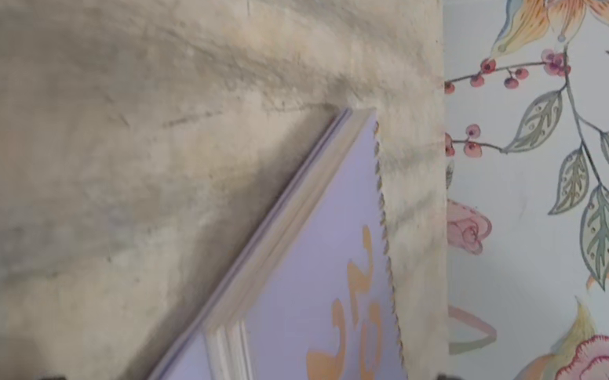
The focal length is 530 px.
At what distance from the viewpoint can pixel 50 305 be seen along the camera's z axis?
97 mm

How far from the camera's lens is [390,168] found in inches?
12.90

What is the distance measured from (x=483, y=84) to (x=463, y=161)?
0.260ft

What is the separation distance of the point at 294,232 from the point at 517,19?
1.571 feet

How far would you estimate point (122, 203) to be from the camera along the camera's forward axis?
11.3 cm

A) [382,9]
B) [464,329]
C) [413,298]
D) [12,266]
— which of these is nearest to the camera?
[12,266]

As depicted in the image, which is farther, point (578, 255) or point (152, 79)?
point (578, 255)

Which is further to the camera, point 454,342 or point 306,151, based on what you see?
point 454,342

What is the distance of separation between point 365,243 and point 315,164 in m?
0.05

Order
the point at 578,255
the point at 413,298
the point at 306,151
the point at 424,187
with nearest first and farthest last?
the point at 306,151
the point at 413,298
the point at 424,187
the point at 578,255

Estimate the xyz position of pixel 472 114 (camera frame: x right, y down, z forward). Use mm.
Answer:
(176, -80, 580)

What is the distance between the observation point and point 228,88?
15.2 cm

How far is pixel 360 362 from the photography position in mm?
230

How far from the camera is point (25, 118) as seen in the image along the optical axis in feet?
0.29

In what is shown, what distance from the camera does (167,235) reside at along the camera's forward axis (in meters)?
0.13

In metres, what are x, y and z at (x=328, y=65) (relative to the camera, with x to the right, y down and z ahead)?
(0.010, -0.051, 0.226)

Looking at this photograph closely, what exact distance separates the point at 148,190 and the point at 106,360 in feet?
0.11

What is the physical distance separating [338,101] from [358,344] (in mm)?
97

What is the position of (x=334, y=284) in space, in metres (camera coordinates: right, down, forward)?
(0.010, 0.031, 0.199)

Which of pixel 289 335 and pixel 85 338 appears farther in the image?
pixel 289 335

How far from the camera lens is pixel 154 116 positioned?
0.398 ft

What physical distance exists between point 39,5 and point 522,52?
549 mm

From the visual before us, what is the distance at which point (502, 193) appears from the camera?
57.7 cm
